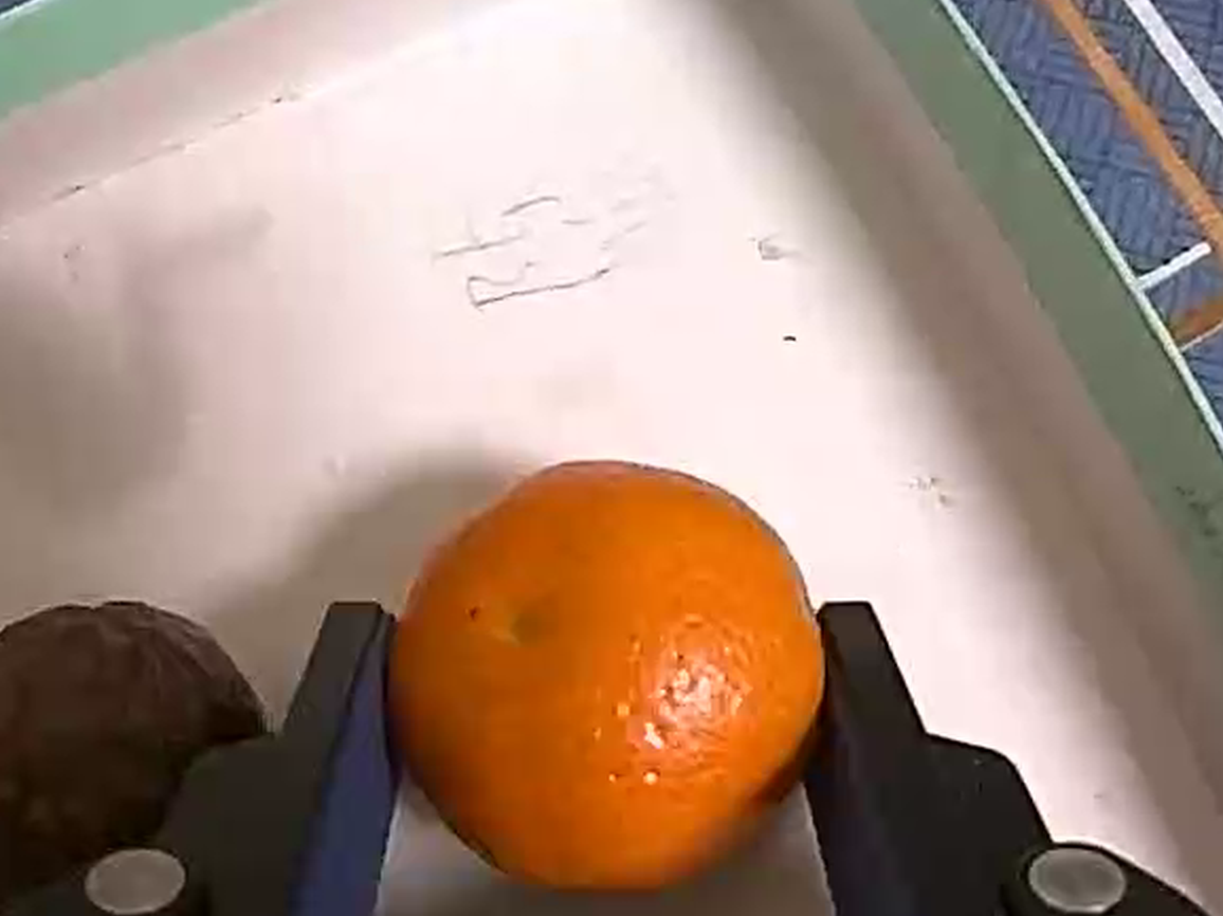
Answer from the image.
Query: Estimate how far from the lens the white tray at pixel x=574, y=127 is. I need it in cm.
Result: 16.5 centimeters
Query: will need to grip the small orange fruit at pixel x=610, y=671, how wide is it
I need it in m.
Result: 0.035 meters
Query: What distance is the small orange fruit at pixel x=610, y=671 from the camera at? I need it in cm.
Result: 9.9 centimeters
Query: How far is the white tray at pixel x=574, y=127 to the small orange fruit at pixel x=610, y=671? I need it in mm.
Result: 83 millimeters
